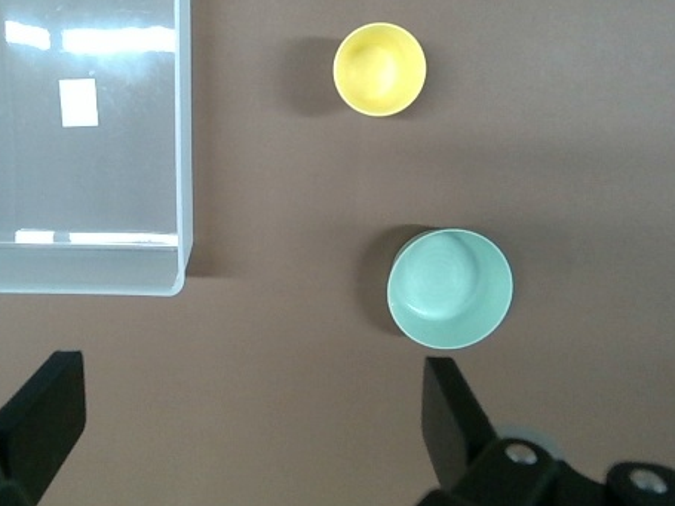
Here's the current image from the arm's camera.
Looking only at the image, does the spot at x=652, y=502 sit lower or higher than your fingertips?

In the image, the spot at x=652, y=502 appears lower than the fingertips.

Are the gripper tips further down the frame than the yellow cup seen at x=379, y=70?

Yes.

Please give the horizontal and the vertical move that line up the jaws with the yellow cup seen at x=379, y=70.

The sideways and vertical offset from the gripper's axis to the yellow cup seen at x=379, y=70 is 94 mm to the right and 124 mm up.

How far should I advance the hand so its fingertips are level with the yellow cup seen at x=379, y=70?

Counting only the direction the gripper points, the yellow cup seen at x=379, y=70 is ahead of the jaw tips by 402 mm.

